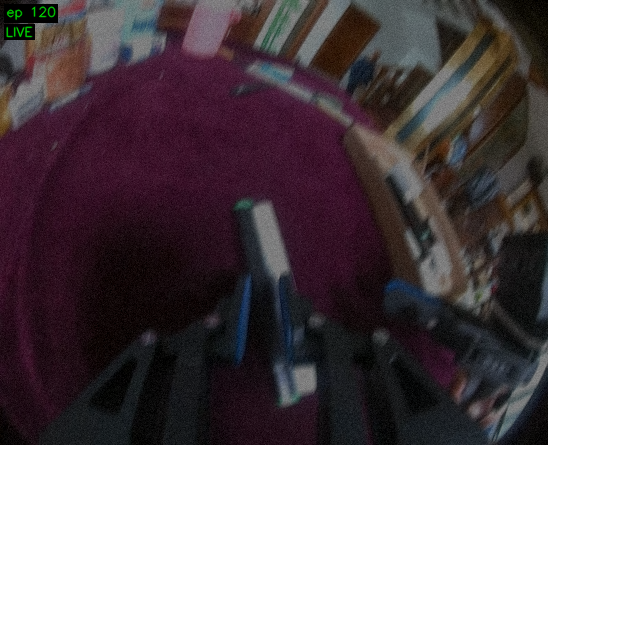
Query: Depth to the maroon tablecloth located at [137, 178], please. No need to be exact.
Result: Close to 141 millimetres.
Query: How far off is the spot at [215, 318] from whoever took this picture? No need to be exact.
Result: About 79 millimetres from the camera.
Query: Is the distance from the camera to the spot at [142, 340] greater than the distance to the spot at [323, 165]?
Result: no
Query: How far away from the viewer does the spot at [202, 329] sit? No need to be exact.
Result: 72 millimetres.
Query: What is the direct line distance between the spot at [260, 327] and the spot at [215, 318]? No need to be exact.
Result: Straight line: 52 millimetres.
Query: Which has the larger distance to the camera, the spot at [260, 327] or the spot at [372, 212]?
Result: The spot at [372, 212].
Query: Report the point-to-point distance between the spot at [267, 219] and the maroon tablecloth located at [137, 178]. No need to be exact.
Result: They're about 107 millimetres apart.
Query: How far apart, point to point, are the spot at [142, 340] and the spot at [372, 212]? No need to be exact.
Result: It comes to 273 millimetres.
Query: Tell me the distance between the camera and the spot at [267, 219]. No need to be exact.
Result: 155 millimetres, roughly.
